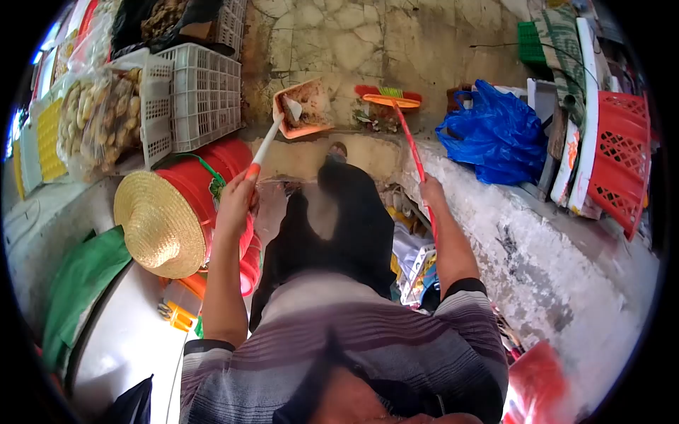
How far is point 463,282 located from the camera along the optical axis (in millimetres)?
303

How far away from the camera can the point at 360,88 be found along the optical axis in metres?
1.046

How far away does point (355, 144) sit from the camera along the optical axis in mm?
1068

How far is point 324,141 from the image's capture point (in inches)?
41.21

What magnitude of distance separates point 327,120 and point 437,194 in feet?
2.126

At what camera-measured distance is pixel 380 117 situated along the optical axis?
112.3cm

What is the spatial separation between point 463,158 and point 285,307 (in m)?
0.589

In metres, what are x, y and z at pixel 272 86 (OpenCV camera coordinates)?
(-0.325, -0.611, 0.976)

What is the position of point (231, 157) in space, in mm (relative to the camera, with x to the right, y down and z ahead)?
(-405, -183, 770)

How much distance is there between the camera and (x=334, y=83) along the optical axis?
3.355 ft

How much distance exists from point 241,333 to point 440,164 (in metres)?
0.829

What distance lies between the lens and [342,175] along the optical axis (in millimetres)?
698

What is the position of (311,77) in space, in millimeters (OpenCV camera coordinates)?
(-118, -661, 986)

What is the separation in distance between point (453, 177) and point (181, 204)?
2.765 feet

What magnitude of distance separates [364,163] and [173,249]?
939 mm

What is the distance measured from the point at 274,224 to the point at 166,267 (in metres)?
0.896

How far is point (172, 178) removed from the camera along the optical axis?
18.01 inches

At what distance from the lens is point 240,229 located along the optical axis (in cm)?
37.0
